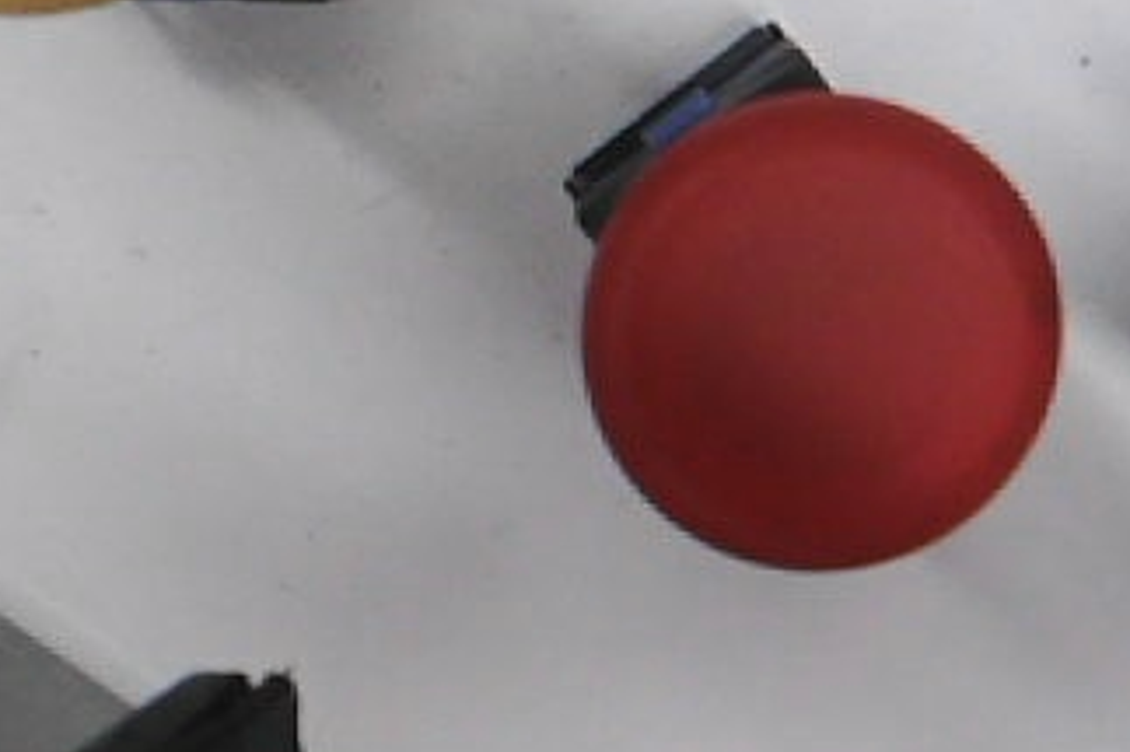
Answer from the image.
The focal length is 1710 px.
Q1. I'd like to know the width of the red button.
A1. 37 mm

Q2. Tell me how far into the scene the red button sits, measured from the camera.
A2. 133 mm

